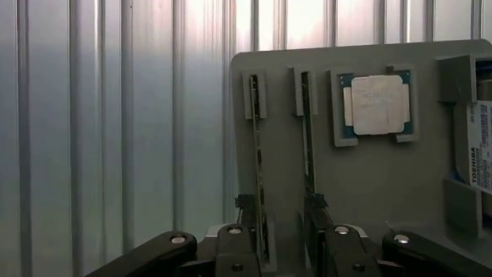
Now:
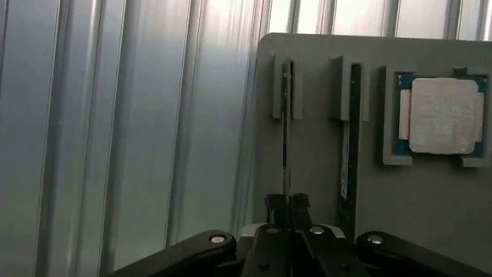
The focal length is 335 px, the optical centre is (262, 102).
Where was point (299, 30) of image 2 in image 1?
[260, 45]
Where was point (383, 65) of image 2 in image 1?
[328, 70]
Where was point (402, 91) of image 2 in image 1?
[344, 89]
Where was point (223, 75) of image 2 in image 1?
[204, 90]
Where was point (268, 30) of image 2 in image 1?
[236, 47]
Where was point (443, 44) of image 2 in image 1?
[372, 48]
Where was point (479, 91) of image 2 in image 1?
[404, 82]
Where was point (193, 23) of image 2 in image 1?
[176, 50]
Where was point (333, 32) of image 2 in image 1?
[287, 47]
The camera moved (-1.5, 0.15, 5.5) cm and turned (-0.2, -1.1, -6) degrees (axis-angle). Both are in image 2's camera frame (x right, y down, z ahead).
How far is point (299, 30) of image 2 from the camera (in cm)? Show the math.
In image 1: (260, 45)
Lens distortion: small
Corrected for the turn = (260, 45) rotated by (0.2, 1.1, 6) degrees = (272, 44)
Disparity in x = 272 − 299 = -27 px
Pixels from centre = 272 − 262 = 10 px
Depth = (focal length × move right − pixels from centre × move ahead) / disparity = (335 × (-1.5) − 10 × 5.5) / (-27) = (-502.5 − 55) / (-27) = -557.5 / (-27) = 20.6 cm
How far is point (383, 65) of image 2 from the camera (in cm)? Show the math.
In image 1: (328, 70)
Lens distortion: small
Corrected for the turn = (328, 70) rotated by (0.2, 1.1, 6) degrees = (338, 76)
Disparity in x = 338 − 383 = -45 px
Pixels from centre = 338 − 262 = 76 px
Depth = (focal length × move right − pixels from centre × move ahead) / disparity = (335 × (-1.5) − 76 × 5.5) / (-45) = (-502.5 − 418) / (-45) = -920.5 / (-45) = 20.5 cm
